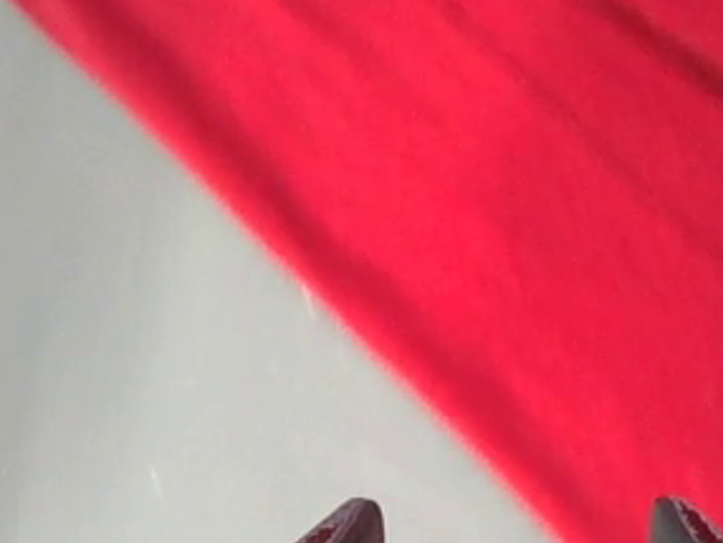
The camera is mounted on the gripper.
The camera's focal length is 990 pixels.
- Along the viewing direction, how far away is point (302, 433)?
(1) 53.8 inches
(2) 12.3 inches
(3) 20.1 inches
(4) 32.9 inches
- 2
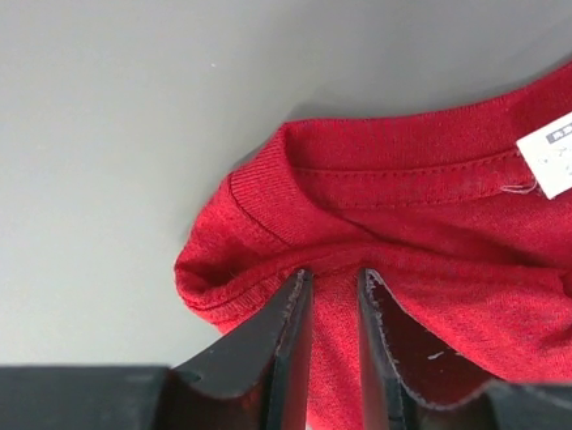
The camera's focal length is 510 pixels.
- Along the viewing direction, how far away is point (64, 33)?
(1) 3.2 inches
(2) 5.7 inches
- 2
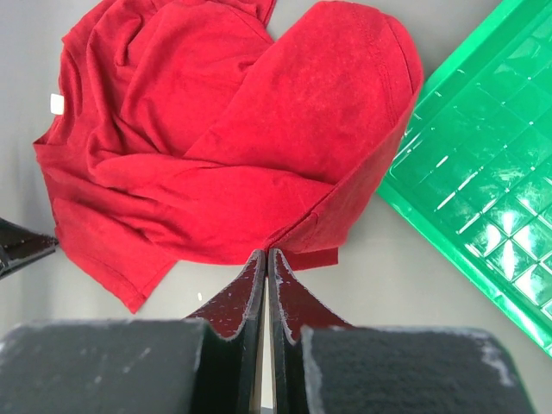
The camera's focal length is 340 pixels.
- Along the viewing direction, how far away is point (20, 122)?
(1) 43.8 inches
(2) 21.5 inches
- 2
